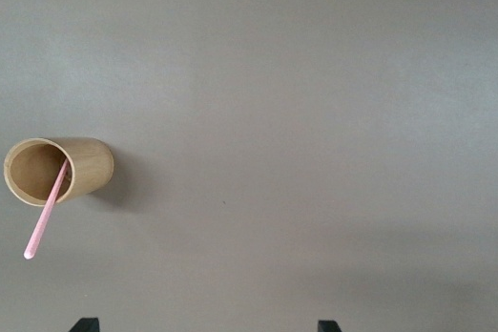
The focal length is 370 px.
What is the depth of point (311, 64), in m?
0.510
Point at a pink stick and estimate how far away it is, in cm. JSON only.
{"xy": [34, 242], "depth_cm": 36.2}
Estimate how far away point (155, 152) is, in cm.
53.7
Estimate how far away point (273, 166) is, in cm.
53.4
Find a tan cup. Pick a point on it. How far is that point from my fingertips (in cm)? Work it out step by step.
Where the fingertips would meet: at (212, 328), depth ≈ 16.4 cm
Tan cup: at (34, 161), depth ≈ 46.9 cm
Forward = object depth - fingertip depth = 46.9 - 16.4 = 30.5 cm
Right of the fingertips ≈ -24.8 cm
Down from the fingertips ≈ -10.1 cm
Straight-line distance = √(forward² + right² + down²) = √(30.5² + (-24.8)² + (-10.1)²) = 40.6 cm
